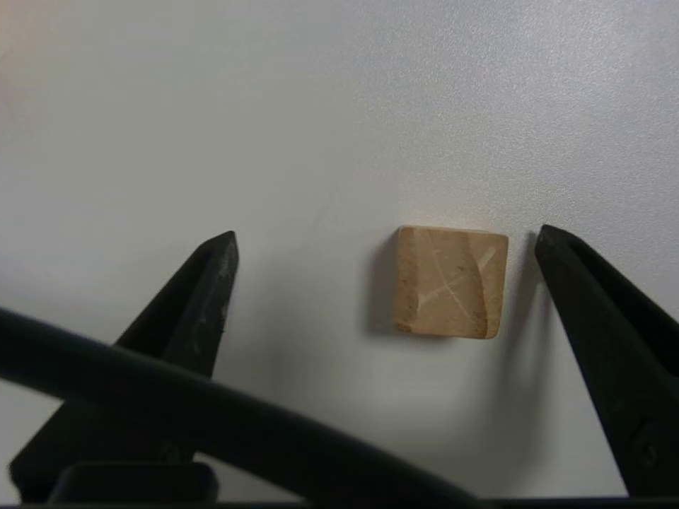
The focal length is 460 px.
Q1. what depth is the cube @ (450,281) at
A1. ~10.9 cm

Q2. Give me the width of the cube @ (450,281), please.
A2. ~2.6 cm

